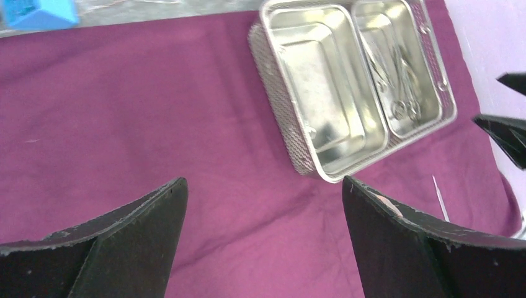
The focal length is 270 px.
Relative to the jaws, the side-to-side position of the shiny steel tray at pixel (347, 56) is 0.138 meters right.
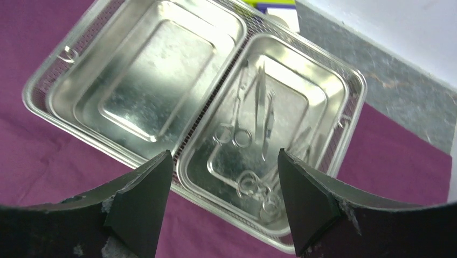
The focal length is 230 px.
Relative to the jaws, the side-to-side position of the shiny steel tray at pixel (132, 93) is 0.129 meters left.
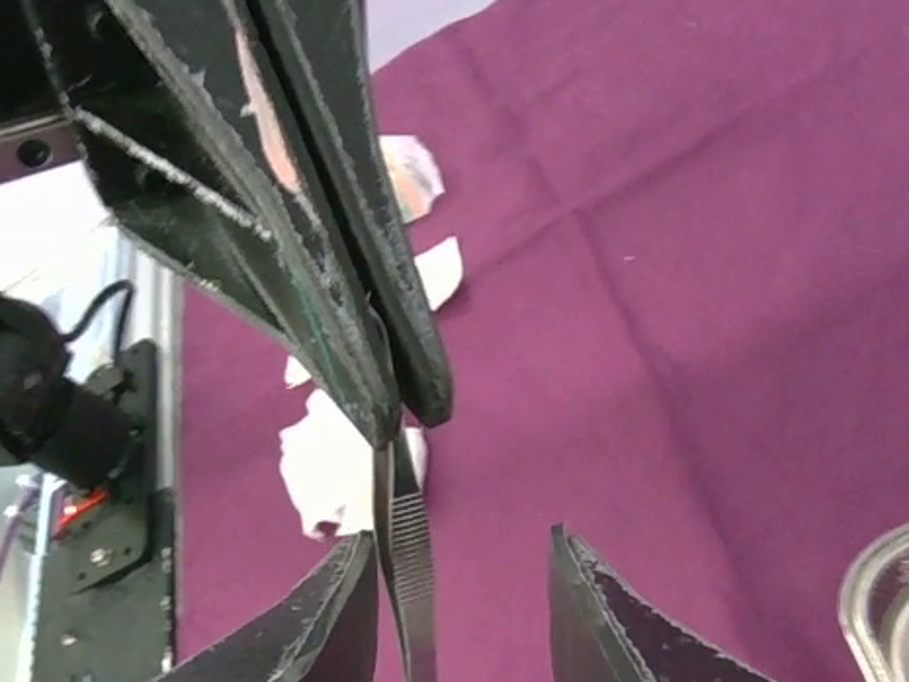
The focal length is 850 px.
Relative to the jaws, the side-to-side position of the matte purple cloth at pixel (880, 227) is 0.189 meters right.
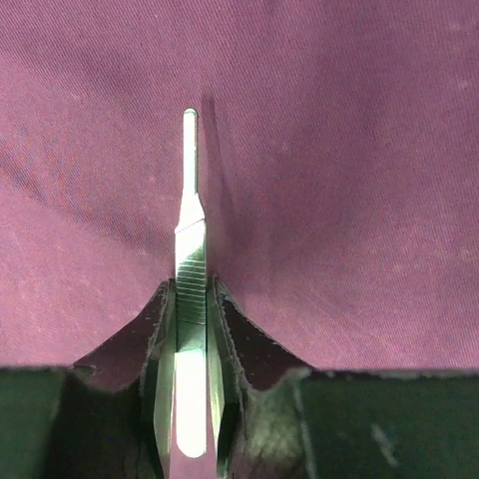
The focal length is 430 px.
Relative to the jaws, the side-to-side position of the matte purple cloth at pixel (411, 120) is 0.056 meters right.
